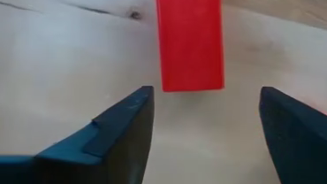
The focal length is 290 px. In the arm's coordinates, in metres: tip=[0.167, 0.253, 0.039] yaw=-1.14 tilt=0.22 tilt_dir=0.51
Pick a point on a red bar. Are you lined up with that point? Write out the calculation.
Red bar: pixel (188, 23)
Spot straight below the gripper: (208, 86)
Offset right in the picture: about -0.009 m
Offset up in the picture: about 0.030 m
Picture right, in the arm's axes = (cos(yaw), sin(yaw)) = (cos(-1.14), sin(-1.14)) = (0.418, -0.909)
Picture up, in the arm's axes = (-sin(yaw), cos(yaw)) = (0.909, 0.418)
Move = offset right * picture right + offset up * picture up = -0.009 * (0.418, -0.909) + 0.030 * (0.909, 0.418) = (0.024, 0.021) m
Goal = tip + move = (0.167, 0.253) + (0.024, 0.021) = (0.191, 0.274) m
Distance to move = sqrt(0.024^2 + 0.021^2) = 0.032 m
Lined up (within 0.02 m)? 0.032 >= 0.02, so no
